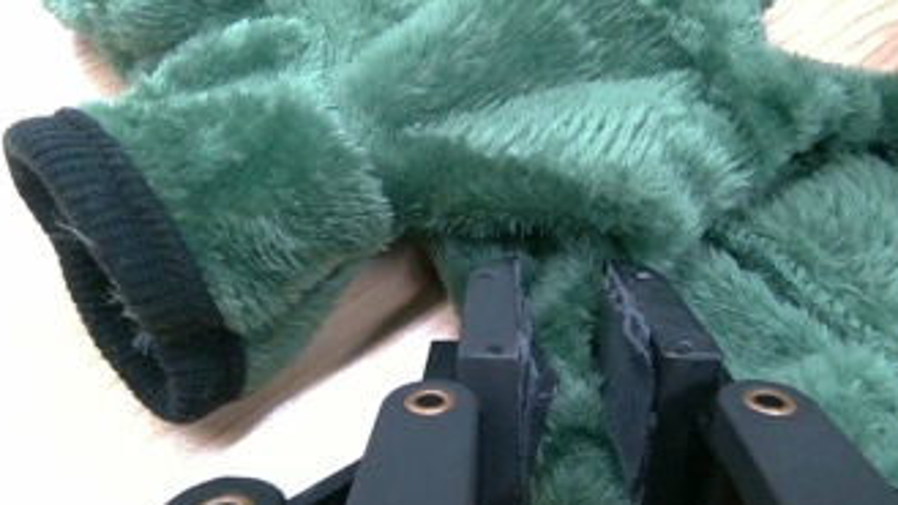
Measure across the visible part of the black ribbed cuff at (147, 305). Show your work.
Physical span: about 4.8 cm
Edge pixels: (38, 117), (208, 410)
Span in pixels = sqrt((208 - 38)^2 + (410 - 117)^2) = 339 px
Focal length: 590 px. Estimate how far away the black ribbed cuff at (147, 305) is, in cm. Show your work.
Depth = focal length * physical span / span in pixels = 590 * 4.8 / 339 = 8.4 cm
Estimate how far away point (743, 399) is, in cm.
7.0
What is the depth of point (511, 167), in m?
0.10
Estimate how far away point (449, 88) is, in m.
0.10
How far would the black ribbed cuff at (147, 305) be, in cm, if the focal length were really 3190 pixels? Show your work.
Depth = focal length * physical span / span in pixels = 3190 * 4.8 / 339 = 45.2 cm
